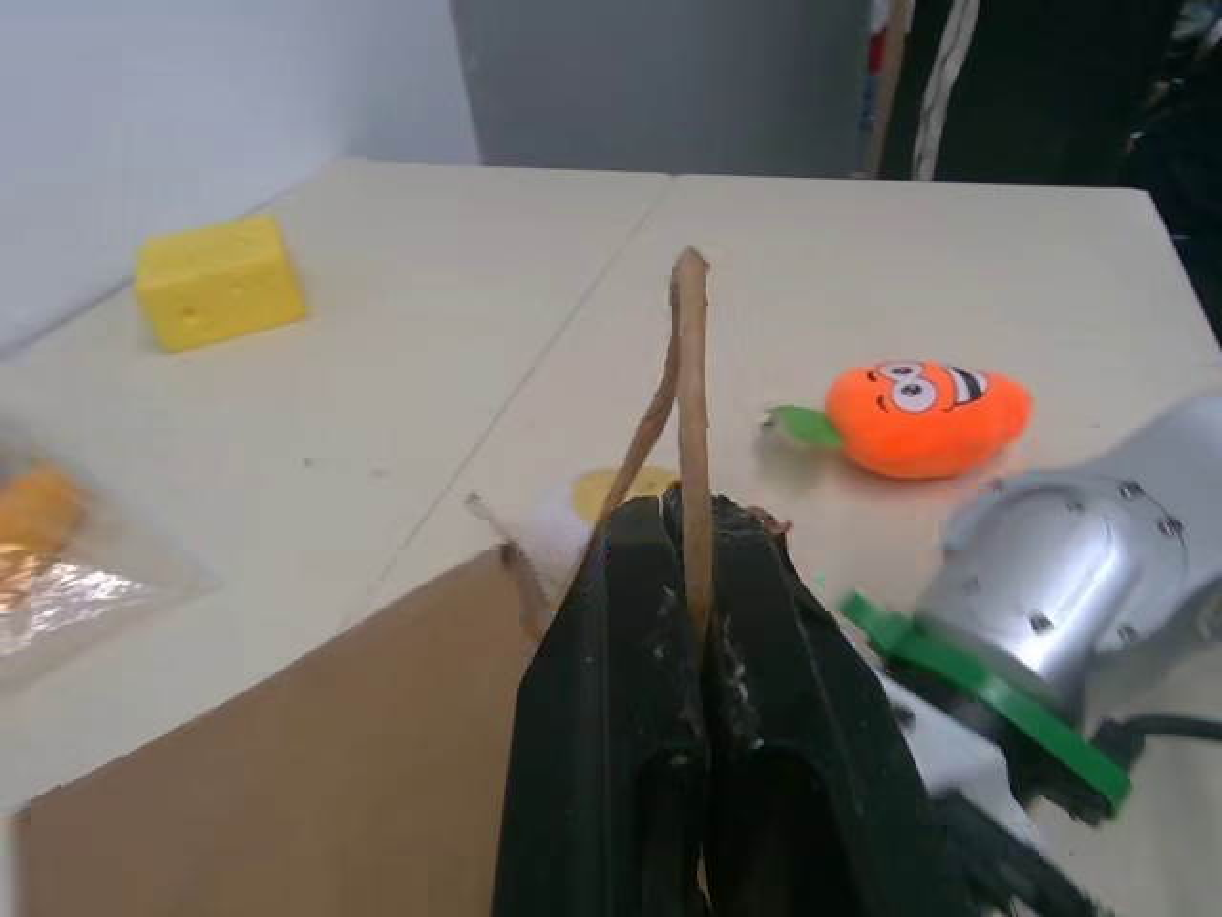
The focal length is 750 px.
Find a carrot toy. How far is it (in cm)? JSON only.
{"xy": [905, 419], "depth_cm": 33.8}
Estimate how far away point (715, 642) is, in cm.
6.5
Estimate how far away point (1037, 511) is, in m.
0.203
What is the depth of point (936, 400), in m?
0.339
